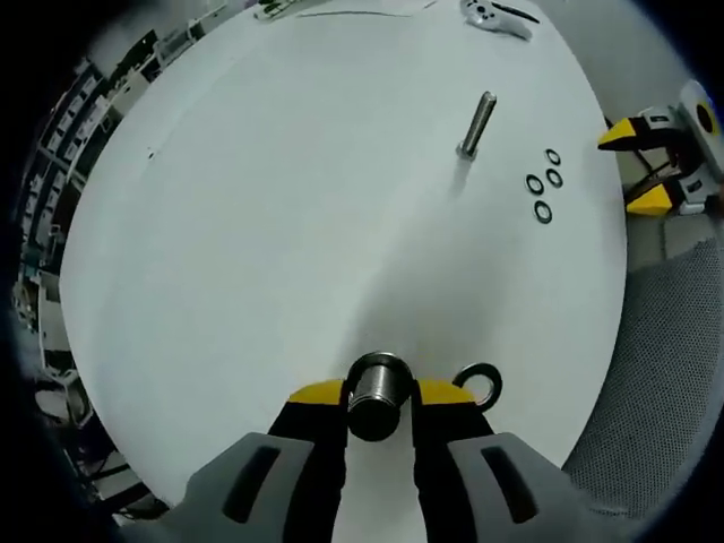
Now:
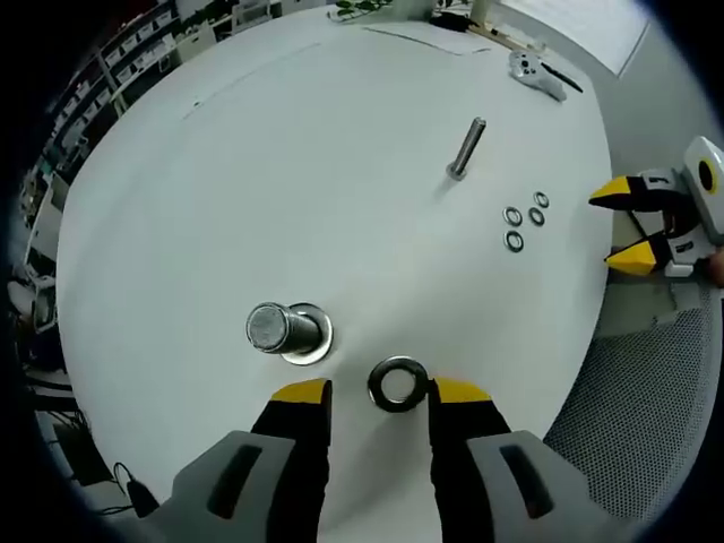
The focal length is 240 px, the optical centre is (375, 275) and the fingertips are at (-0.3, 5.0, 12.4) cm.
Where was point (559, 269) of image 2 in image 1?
[586, 226]
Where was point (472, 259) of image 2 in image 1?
[511, 244]
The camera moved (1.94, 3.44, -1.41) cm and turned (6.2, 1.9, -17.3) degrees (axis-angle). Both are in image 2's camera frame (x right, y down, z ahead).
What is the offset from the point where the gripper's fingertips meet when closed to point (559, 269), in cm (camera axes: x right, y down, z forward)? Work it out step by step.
In image 1: (586, 226)
Lens distortion: too large to triangulate
Estimated depth ≈ 16.6 cm
Right of the camera ≈ 16.2 cm
Down from the camera ≈ -0.5 cm
Offset = (right, down, depth) − fingertips = (16.2, -0.5, 16.6) − (-0.3, 5.0, 12.4) = (16.5, -5.5, 4.2) cm
Would the fingertips close on that exact spot? no
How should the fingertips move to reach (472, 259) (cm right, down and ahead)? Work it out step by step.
In image 1: (511, 244)
Lens distortion: large, but it has little effect on this depth
Without the rotation = (511, 244) rotated by (-6.2, -1.9, 17.3) degrees = (500, 310)
Disparity in y = 310 − 259 = 51 px
Pixels from centre = 310 − 275 = 35 px
Depth = (focal length × move down − pixels from centre × move ahead) / disparity = (240 × 3.44 − 35 × (-1.41)) / 51 = (825.6 − (-49.35)) / 51 = 874.95 / 51 = 17.2 cm
Right of the camera ≈ 7.4 cm
Down from the camera ≈ -1.2 cm
Offset = (right, down, depth) − fingertips = (7.4, -1.2, 17.2) − (-0.3, 5.0, 12.4) = (7.7, -6.2, 4.8) cm
Would the fingertips close on that exact spot? no
